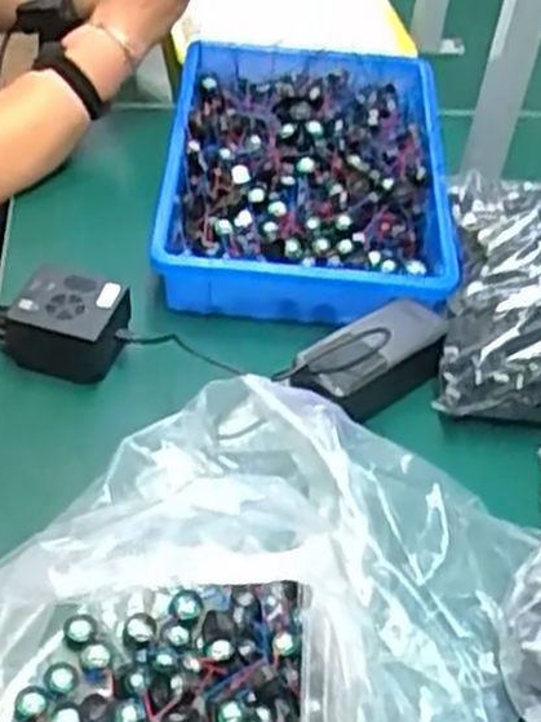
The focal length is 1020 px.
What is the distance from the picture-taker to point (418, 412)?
2.625 feet

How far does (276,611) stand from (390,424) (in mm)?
226

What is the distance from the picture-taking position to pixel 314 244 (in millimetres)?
905

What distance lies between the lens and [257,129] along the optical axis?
3.292 ft

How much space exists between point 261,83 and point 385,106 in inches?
5.86

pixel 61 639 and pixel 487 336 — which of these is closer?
pixel 61 639

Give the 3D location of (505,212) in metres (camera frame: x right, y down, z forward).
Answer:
(0.189, -0.118, 0.853)

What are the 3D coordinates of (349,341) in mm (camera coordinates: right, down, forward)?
(57, -13, 752)

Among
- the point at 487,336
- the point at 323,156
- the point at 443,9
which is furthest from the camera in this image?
the point at 443,9

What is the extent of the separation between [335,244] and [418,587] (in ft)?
1.198

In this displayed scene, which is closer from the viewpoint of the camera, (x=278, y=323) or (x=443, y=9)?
(x=278, y=323)

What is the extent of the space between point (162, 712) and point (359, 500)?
0.675 feet

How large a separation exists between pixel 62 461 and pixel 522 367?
0.367 metres

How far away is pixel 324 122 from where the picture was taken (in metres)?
1.007

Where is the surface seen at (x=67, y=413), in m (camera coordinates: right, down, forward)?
(-0.164, 0.043, 0.812)

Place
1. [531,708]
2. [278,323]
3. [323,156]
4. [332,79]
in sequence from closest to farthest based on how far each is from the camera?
[531,708] → [278,323] → [323,156] → [332,79]

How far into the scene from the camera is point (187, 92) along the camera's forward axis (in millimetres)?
1046

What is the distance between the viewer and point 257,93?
1.086 meters

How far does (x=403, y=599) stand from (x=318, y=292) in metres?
0.295

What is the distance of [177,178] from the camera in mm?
949

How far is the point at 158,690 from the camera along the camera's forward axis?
1.889ft

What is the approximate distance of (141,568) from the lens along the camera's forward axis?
0.463 metres

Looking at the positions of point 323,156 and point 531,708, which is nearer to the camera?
point 531,708
